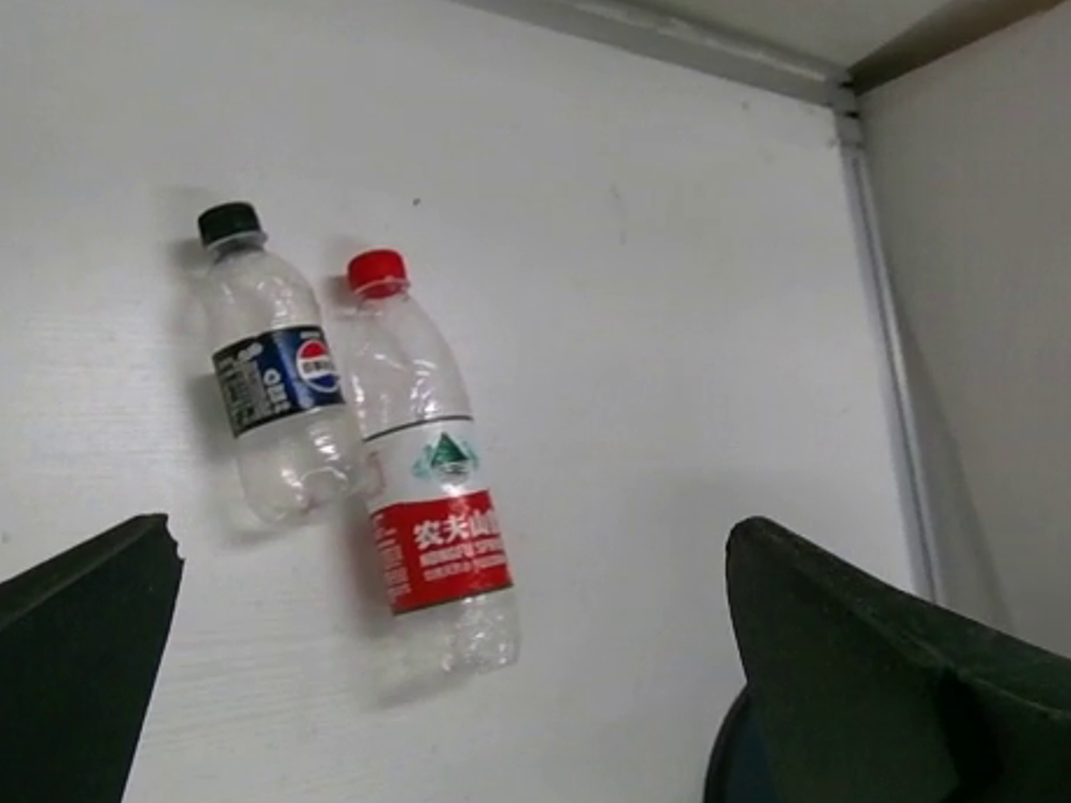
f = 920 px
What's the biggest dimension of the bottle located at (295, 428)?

Approximately 15.3 centimetres

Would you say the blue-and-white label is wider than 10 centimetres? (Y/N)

N

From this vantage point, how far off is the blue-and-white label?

Approximately 42.0 centimetres

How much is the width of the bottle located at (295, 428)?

Approximately 5.4 centimetres

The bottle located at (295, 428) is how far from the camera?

Approximately 42.2 centimetres

